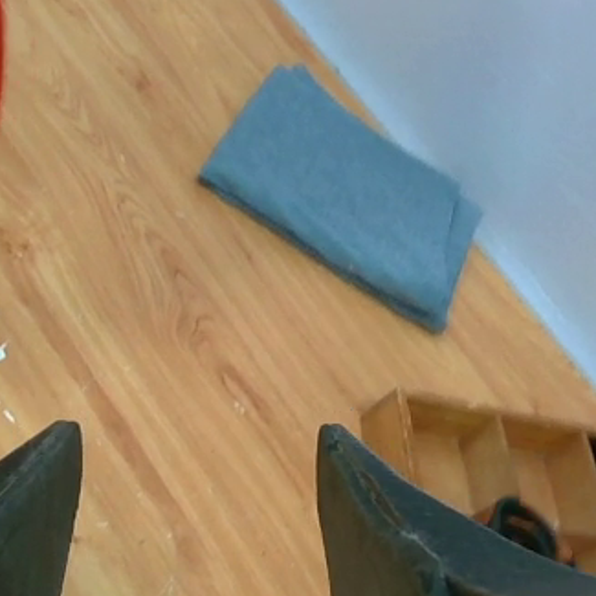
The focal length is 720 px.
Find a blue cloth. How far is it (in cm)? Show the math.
Pixel: (373, 213)
Opposite edges: (238, 116), (463, 265)
Size in pixels = √((463 − 238)² + (265 − 116)²) = 270 px
Real size ≈ 23.9 cm
Distance = focal length × real size ÷ size in pixels = 720 × 23.9 ÷ 270 = 63.7 cm
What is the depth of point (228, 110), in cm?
64.7
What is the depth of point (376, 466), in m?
0.117
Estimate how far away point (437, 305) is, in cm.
59.2
